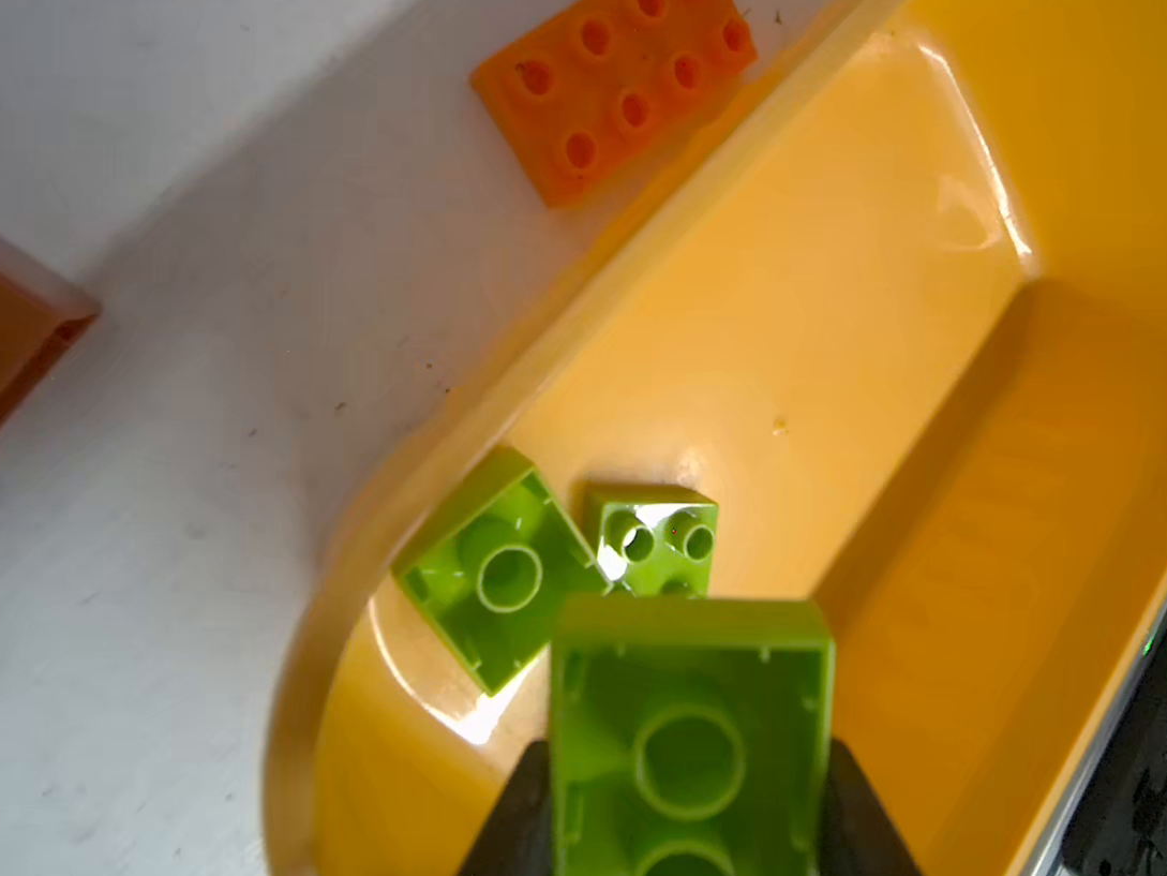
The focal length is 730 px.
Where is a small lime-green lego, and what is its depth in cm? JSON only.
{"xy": [689, 686], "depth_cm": 8.0}
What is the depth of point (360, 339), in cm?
14.8
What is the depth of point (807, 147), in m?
0.195
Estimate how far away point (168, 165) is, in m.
0.130
